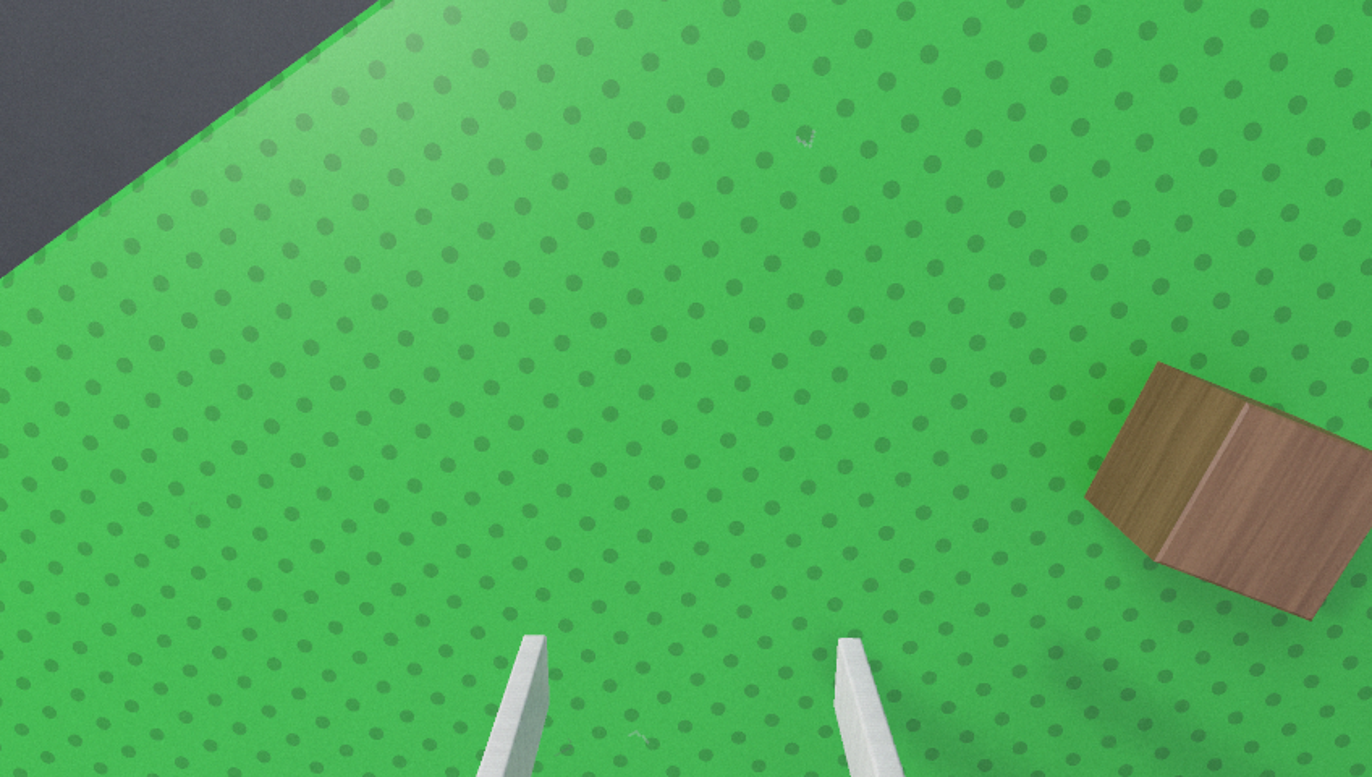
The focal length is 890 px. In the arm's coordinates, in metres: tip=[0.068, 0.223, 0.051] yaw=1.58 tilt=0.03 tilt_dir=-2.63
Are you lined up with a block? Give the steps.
Block: pixel (1236, 491)
Where the gripper would land: (698, 485)
Gap right in the picture ~ 0.089 m
Gap up in the picture ~ 0.012 m
Picture right, in the arm's axes = (cos(yaw), sin(yaw)) = (cos(1.58), sin(1.58)) = (-0.009, 1.000)
Picture up, in the arm's axes = (-sin(yaw), cos(yaw)) = (-1.000, -0.009)
Move = gap right * picture right + gap up * picture up = 0.089 * (-0.009, 1.000) + 0.012 * (-1.000, -0.009) = (-0.013, 0.089) m
Target = tip + move = (0.068, 0.223) + (-0.013, 0.089) = (0.055, 0.312) m
Distance to move = sqrt((-0.013)**2 + 0.089**2) = 0.090 m
Lined up (within 0.02 m)? 0.090 >= 0.02, so no
